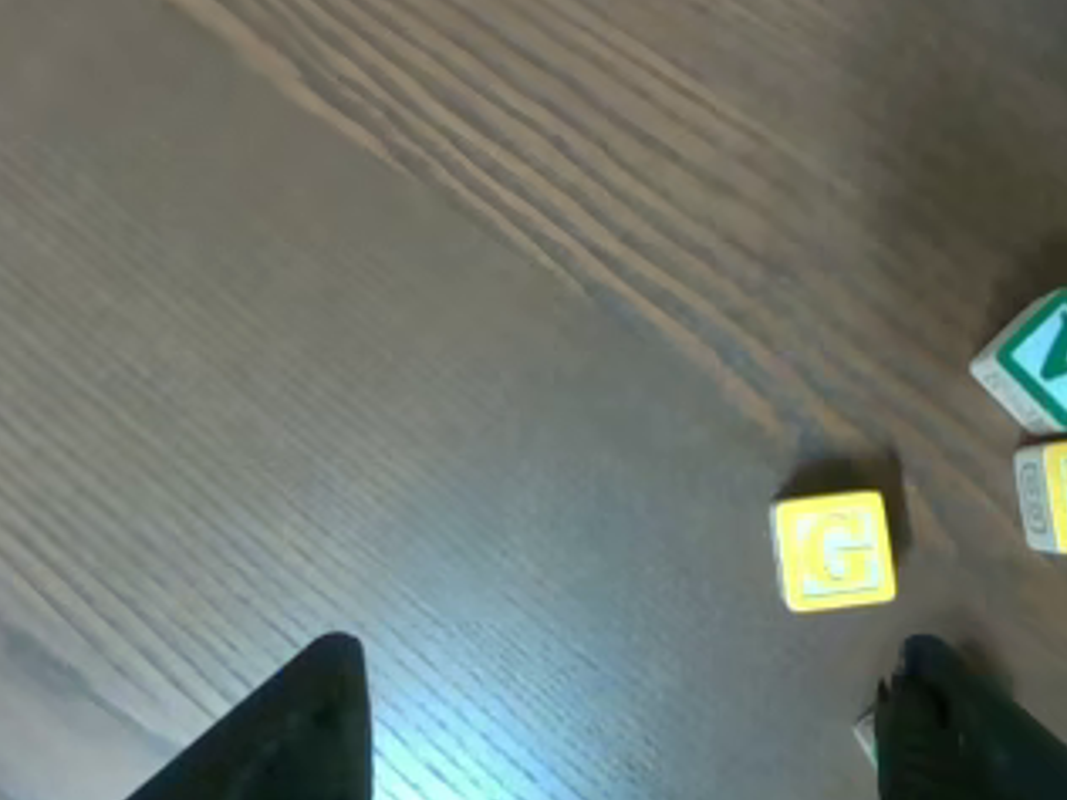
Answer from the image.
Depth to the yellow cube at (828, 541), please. Estimated at 30.4 centimeters.
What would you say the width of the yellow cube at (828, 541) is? It measures about 3.1 centimeters.
